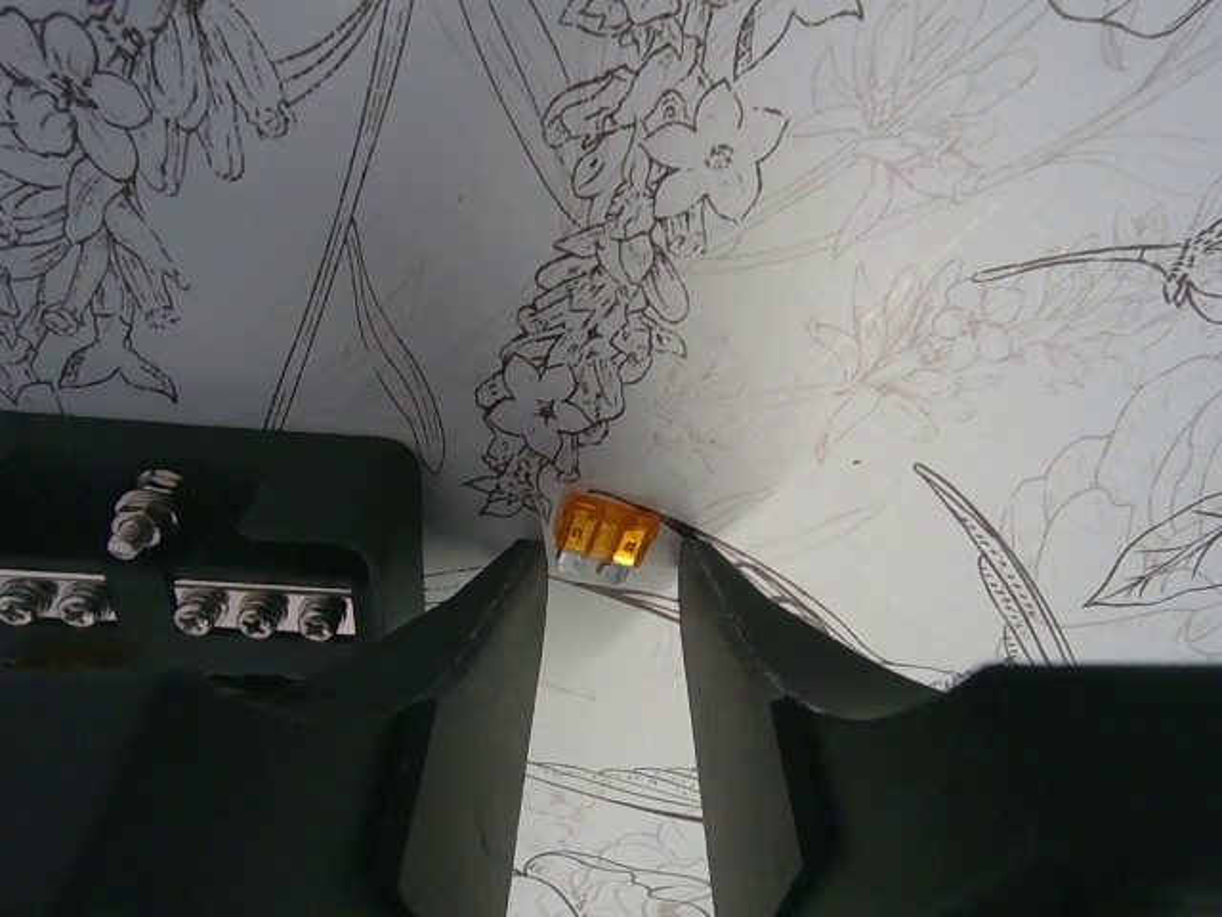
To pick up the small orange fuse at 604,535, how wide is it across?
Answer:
1.8 centimeters
